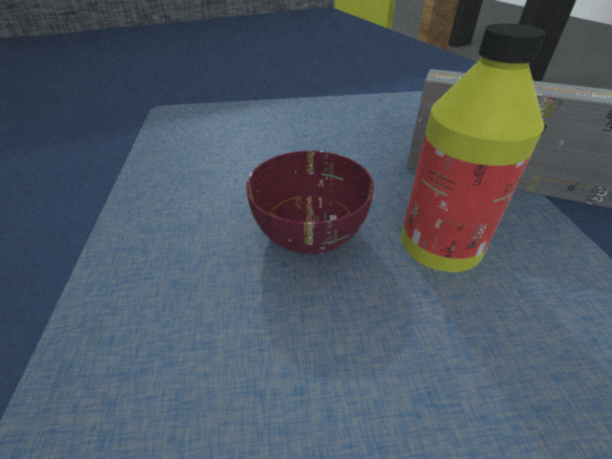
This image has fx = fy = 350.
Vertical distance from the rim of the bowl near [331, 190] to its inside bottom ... 0.05m
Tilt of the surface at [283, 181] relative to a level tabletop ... 72°
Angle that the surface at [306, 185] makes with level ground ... 64°
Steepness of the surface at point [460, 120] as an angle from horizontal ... 57°
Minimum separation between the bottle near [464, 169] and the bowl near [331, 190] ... 0.03m
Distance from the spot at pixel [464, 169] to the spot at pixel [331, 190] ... 0.13m
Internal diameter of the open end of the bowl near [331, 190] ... 0.10m
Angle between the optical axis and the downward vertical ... 48°
